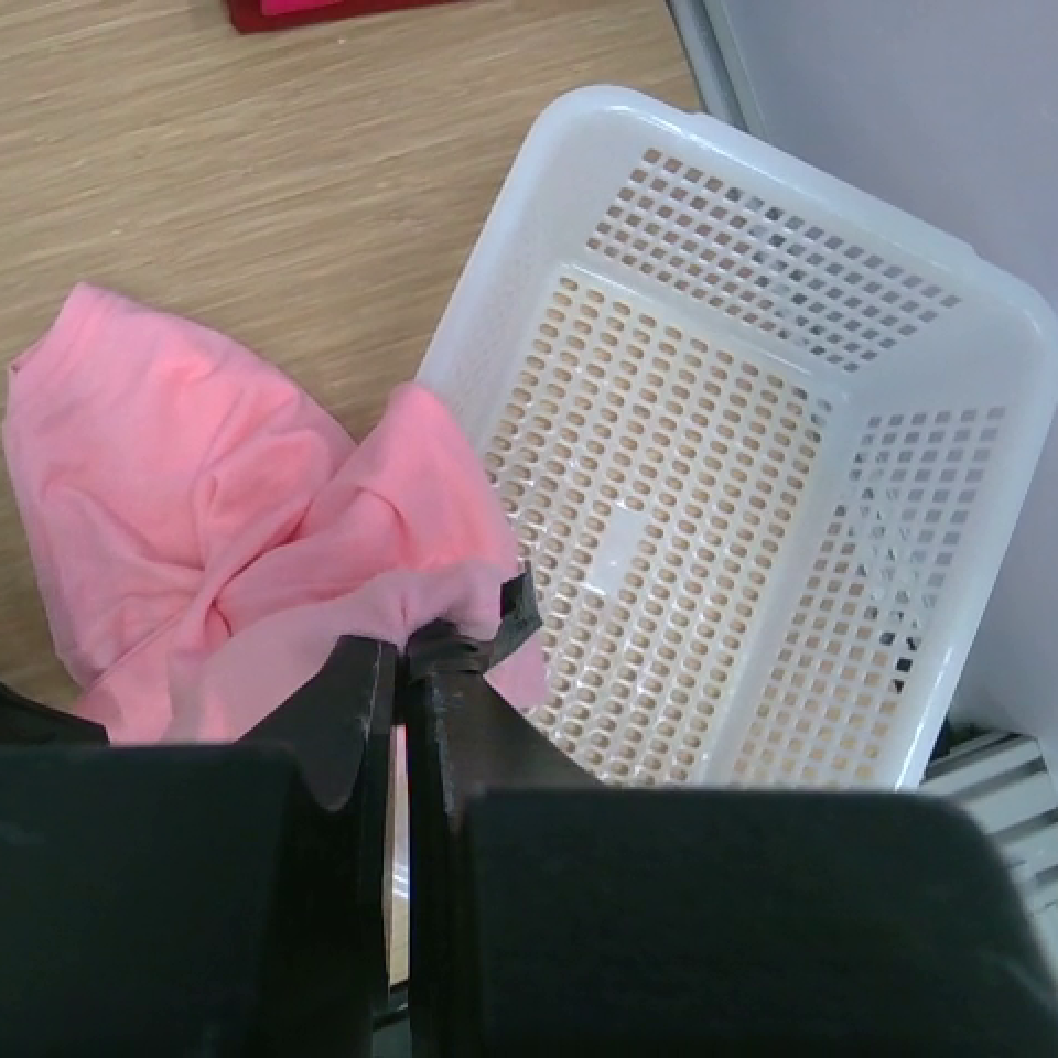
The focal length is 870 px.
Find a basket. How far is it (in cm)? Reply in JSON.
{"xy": [752, 397], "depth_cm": 47.6}
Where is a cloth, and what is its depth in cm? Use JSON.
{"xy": [212, 530], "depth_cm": 43.6}
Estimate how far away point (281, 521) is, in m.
0.398
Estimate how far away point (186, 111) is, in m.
0.458
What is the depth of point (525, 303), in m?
0.457
